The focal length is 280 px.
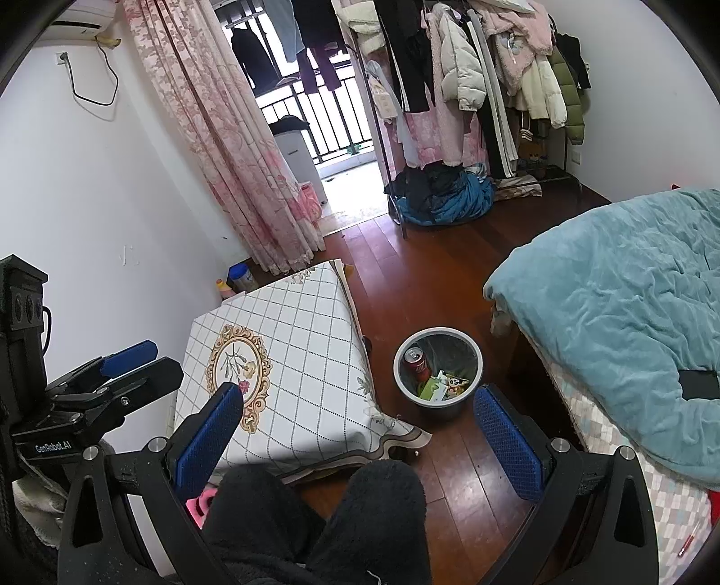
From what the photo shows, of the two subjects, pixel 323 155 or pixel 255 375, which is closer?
pixel 255 375

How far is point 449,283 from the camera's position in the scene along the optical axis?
4.142 ft

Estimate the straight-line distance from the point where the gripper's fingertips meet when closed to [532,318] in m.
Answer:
0.486

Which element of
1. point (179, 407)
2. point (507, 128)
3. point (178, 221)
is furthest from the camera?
point (178, 221)

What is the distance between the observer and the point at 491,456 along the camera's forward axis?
0.716 m

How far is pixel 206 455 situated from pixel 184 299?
4.361ft

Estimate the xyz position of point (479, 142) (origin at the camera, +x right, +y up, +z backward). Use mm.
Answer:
(820, 1092, -1513)

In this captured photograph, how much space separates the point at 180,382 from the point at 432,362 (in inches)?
32.87

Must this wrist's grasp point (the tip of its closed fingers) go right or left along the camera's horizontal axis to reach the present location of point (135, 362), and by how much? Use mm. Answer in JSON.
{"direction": "left", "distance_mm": 190}

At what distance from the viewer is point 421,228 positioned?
161.2cm

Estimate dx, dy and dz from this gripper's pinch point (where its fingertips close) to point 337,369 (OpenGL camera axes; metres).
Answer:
(-0.046, -0.106, -0.474)

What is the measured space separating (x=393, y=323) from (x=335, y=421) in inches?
28.52

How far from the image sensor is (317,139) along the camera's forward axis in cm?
261.3

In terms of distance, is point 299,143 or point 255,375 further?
point 299,143

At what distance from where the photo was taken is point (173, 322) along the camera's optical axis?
1.008 meters

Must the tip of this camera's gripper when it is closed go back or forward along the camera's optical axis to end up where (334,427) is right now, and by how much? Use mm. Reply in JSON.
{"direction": "forward", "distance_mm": 381}

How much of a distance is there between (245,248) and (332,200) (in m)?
0.882

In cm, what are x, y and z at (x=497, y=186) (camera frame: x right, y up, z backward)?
(93.0, 78.8, -156.4)

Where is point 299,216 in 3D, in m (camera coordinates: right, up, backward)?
(-0.345, 0.523, -1.560)

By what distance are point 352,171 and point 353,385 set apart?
8.561ft

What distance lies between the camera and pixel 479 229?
4.768ft

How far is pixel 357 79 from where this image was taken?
1163 mm

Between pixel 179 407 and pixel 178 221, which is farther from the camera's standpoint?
pixel 178 221

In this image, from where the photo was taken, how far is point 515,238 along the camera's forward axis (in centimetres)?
132.8

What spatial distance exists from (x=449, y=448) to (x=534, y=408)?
1.078 feet

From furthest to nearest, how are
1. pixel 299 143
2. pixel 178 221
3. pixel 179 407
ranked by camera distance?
pixel 299 143 > pixel 178 221 > pixel 179 407

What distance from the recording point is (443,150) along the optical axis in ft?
4.186
